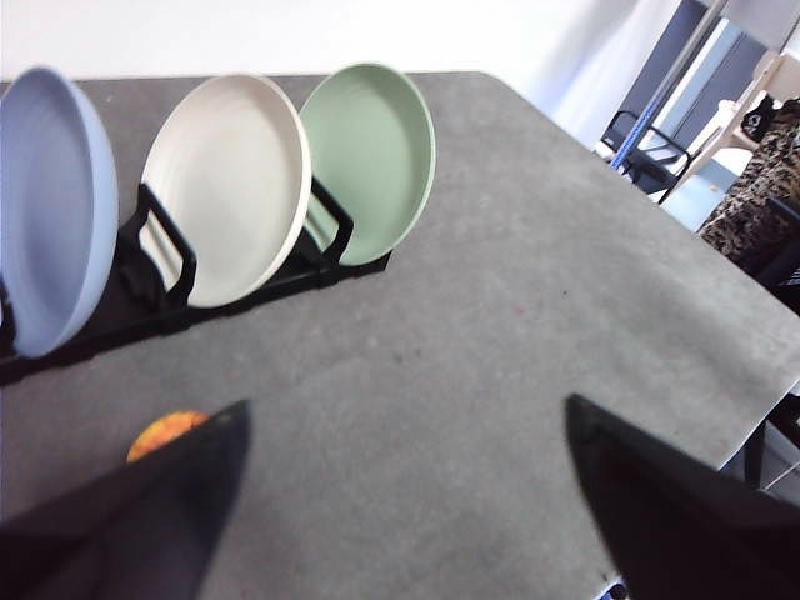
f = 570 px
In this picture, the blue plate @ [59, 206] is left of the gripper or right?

Left.

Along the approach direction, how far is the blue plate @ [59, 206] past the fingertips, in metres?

0.313 metres.

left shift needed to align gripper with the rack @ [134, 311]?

Yes.

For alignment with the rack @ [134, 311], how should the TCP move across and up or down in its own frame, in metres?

0.234 metres left / 0.107 metres down.

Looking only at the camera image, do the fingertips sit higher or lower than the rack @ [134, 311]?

Lower.

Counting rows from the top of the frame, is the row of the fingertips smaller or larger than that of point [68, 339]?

Larger.

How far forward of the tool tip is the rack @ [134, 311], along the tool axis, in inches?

13.6 inches.

